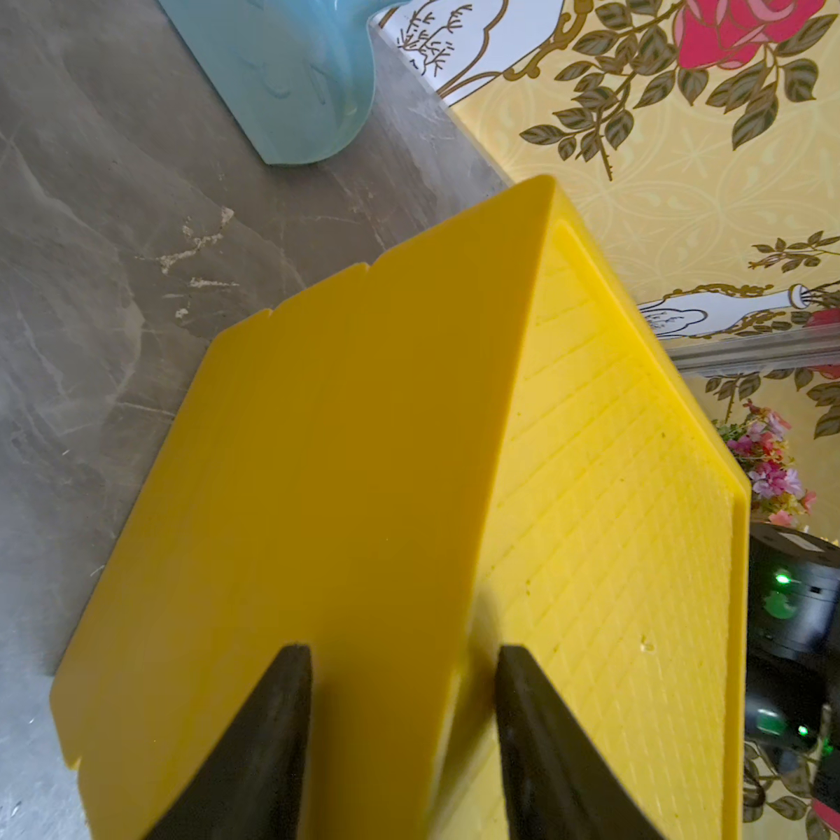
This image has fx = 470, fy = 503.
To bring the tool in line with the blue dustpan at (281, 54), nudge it left.
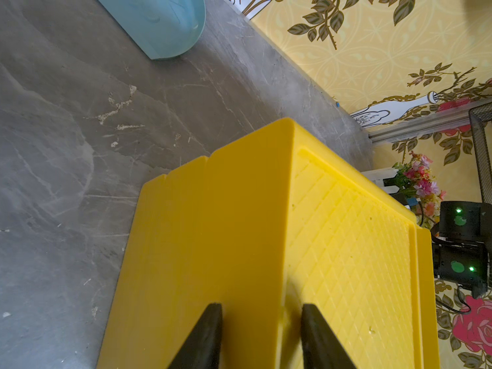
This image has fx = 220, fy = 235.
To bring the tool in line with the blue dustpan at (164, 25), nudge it left.
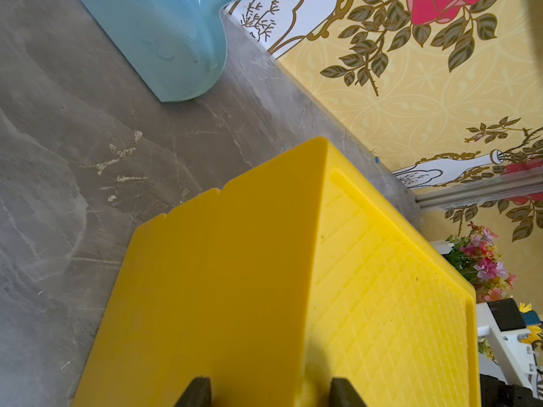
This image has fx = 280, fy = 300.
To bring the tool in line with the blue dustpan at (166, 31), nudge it left.
